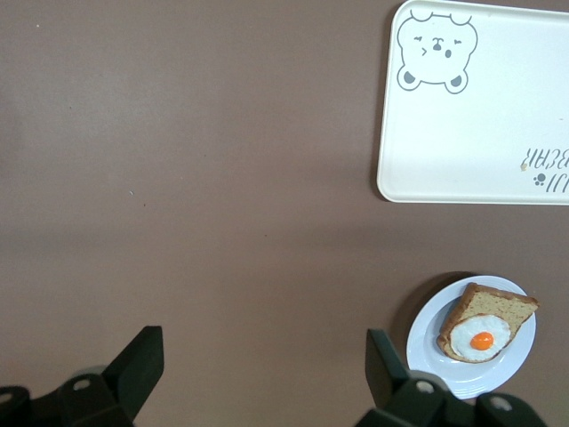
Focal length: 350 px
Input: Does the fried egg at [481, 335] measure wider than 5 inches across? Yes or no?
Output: No.
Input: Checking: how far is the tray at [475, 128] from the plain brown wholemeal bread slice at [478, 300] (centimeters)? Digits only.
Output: 25.3
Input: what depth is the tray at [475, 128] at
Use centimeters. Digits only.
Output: 49.7
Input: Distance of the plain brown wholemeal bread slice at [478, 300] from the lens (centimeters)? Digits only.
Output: 50.9
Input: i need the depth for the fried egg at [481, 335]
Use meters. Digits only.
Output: 0.528
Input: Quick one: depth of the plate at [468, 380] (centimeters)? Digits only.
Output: 57.0
